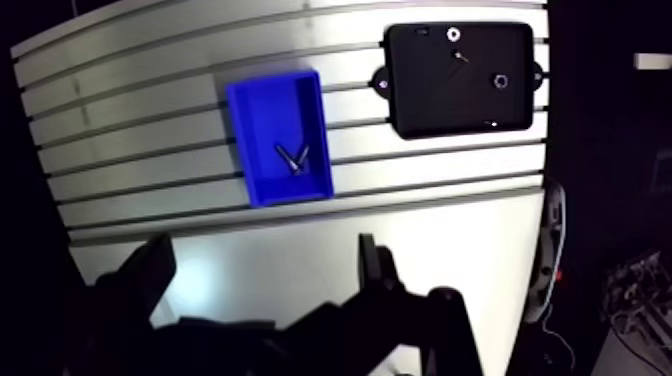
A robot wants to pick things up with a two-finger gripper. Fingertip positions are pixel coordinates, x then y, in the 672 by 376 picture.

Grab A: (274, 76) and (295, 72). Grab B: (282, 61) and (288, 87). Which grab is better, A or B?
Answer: B

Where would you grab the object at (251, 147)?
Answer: [[230, 142], [264, 142]]

